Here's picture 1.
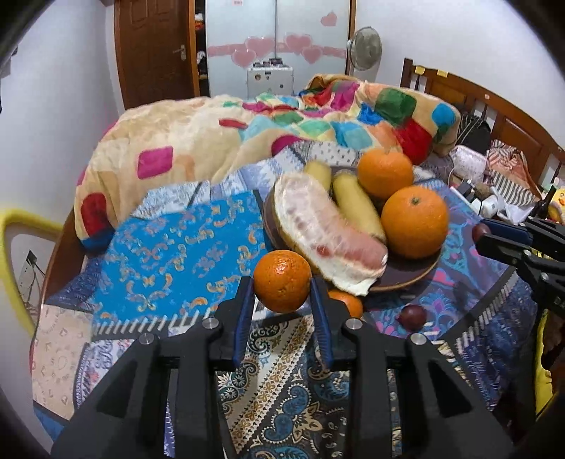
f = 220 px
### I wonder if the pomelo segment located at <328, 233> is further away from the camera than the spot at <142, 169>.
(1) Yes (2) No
2

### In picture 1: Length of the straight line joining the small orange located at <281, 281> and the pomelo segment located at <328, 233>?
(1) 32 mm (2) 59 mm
2

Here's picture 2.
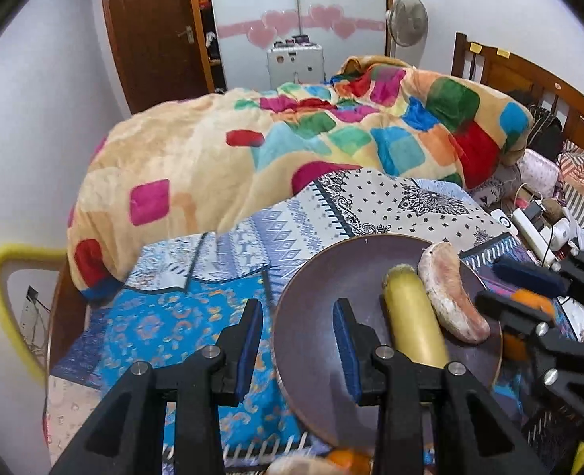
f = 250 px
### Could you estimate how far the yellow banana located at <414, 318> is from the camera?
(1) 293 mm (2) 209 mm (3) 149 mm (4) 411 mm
3

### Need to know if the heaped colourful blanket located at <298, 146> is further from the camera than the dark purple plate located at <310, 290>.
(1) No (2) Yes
2

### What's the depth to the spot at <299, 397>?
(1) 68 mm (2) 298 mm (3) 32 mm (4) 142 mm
4

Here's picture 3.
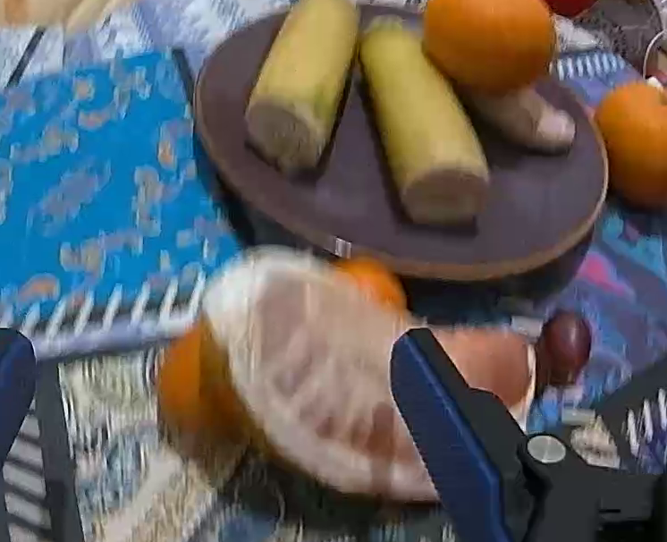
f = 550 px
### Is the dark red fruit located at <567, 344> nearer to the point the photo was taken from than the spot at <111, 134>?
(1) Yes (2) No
1

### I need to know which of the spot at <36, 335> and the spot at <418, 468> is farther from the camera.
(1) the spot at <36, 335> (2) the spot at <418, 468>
1

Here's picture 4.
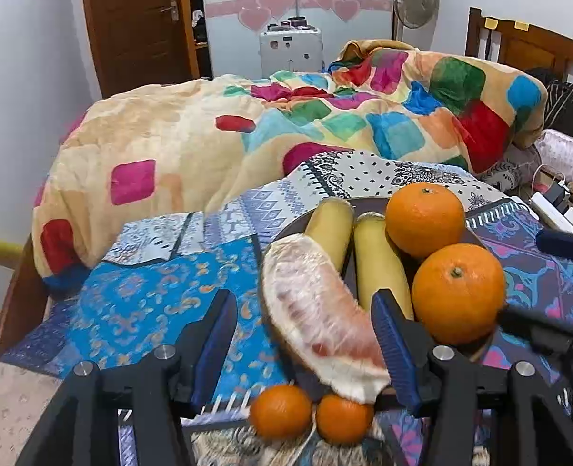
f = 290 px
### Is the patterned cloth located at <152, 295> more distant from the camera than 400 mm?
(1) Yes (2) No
2

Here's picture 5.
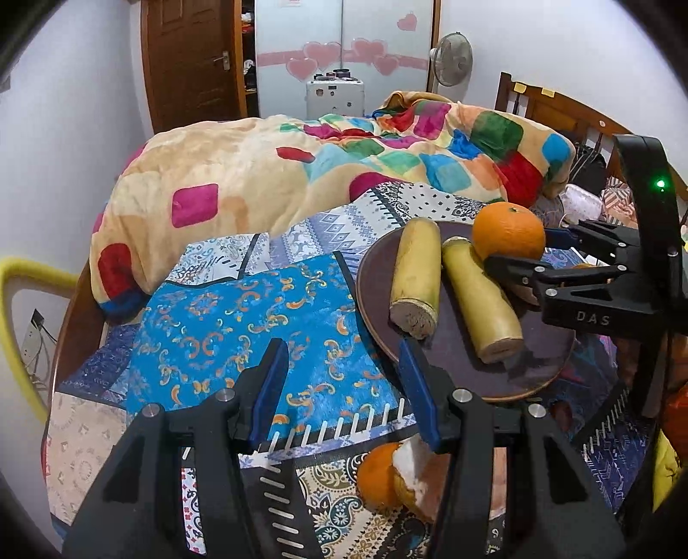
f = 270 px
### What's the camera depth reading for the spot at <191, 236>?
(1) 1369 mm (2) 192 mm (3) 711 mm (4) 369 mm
4

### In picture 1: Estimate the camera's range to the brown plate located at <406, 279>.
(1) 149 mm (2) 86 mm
1

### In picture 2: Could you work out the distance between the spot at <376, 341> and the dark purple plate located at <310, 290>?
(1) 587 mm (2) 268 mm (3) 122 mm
3

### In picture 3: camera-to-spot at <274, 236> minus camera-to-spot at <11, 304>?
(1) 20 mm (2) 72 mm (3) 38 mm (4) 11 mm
3

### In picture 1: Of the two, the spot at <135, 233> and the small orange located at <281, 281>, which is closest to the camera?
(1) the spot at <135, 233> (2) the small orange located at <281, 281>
2

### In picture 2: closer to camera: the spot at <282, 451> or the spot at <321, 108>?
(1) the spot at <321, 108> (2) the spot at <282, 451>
2

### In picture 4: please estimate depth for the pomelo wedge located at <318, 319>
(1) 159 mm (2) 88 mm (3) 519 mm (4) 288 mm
1

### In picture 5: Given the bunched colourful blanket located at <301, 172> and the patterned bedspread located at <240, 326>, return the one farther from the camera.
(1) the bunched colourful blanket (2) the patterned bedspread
1

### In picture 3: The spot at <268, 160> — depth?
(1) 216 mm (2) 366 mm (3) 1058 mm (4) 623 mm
1

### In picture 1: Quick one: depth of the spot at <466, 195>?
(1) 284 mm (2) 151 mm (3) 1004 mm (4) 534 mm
4

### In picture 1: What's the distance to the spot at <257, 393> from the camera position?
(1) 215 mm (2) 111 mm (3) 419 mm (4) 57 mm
2

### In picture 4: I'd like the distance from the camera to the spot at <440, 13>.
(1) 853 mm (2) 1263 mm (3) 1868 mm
2

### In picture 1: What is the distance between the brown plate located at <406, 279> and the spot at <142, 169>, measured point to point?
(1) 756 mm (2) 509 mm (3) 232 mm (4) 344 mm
2

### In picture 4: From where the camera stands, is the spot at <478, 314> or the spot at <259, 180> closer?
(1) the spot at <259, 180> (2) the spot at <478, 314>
2

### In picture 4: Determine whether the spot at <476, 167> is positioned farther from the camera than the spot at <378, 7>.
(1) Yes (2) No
2

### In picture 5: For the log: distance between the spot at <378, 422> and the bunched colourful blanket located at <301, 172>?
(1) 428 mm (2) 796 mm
1

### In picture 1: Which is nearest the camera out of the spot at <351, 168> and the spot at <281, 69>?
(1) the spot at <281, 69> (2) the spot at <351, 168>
2

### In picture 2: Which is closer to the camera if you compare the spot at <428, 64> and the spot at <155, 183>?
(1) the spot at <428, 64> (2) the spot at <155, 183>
2

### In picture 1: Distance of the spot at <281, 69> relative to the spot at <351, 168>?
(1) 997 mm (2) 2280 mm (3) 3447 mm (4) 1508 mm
4

